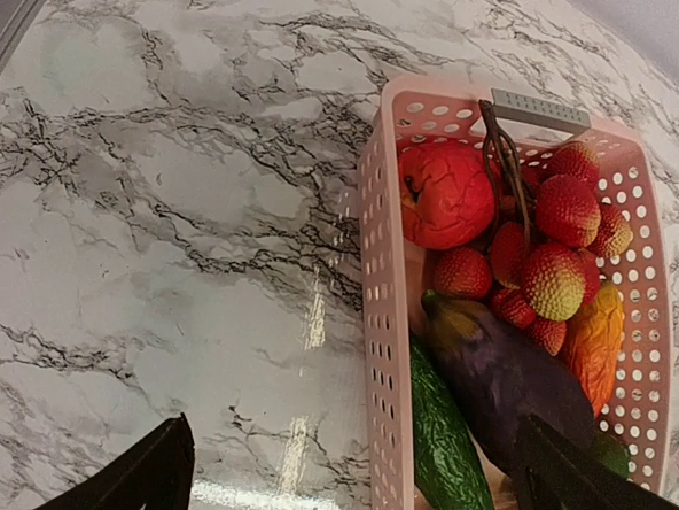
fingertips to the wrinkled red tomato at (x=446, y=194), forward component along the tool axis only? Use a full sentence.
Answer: Moving straight along its axis, the tool tip reaches the level of the wrinkled red tomato at (x=446, y=194) after 12.5 cm.
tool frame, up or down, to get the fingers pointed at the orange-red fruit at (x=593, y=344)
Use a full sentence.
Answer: To aim directly at the orange-red fruit at (x=593, y=344), the end effector must shift, in its own frame, down.
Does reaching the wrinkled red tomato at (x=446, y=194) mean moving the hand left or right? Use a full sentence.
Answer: Relative to the end effector, the wrinkled red tomato at (x=446, y=194) falls on the right.
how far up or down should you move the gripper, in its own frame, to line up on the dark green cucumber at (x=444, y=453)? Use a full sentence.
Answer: For the arm to point straight at the dark green cucumber at (x=444, y=453), its up/down shift in the gripper's own frame is 9.8 cm down.
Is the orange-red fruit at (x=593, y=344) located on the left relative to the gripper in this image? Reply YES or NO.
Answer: NO
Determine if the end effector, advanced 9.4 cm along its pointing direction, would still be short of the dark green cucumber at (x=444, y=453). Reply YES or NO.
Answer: NO
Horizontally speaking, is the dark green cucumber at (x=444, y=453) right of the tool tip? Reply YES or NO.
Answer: YES
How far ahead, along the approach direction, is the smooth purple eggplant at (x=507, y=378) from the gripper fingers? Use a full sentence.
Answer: Looking down the gripper's axis, the fingertips are behind the smooth purple eggplant at (x=507, y=378) by 7.6 cm.
